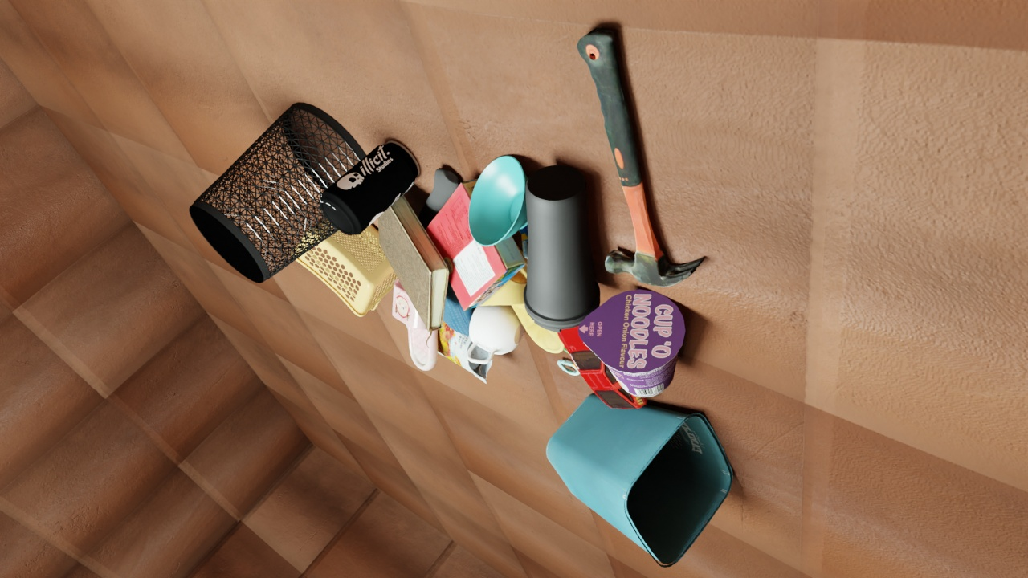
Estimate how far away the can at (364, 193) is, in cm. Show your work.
Edges: (331, 224), (411, 152)
Actual size across the view: about 16.2 cm
Size in the image = sqrt((411 - 331)^2 + (224 - 152)^2) = 108 px
Focal length: about 740 px
Distance = focal length * actual size / size in the image = 740 * 16.2 / 108 = 111.0 cm
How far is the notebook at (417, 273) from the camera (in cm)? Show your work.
Edges: (379, 217), (442, 322)
Actual size across the view: about 19.8 cm
Size in the image = sqrt((442 - 379)^2 + (322 - 217)^2) = 122 px
Distance = focal length * actual size / size in the image = 740 * 19.8 / 122 = 120.1 cm
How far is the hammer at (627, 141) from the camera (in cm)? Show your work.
Edges: (580, 38), (675, 284)
Actual size across the view: about 29.2 cm
Size in the image = sqrt((675 - 580)^2 + (284 - 38)^2) = 264 px
Distance = focal length * actual size / size in the image = 740 * 29.2 / 264 = 81.8 cm
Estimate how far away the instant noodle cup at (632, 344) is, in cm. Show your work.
Edges: (600, 305), (669, 385)
Actual size across the view: about 14.3 cm
Size in the image = sqrt((669 - 600)^2 + (385 - 305)^2) = 106 px
Distance = focal length * actual size / size in the image = 740 * 14.3 / 106 = 99.8 cm
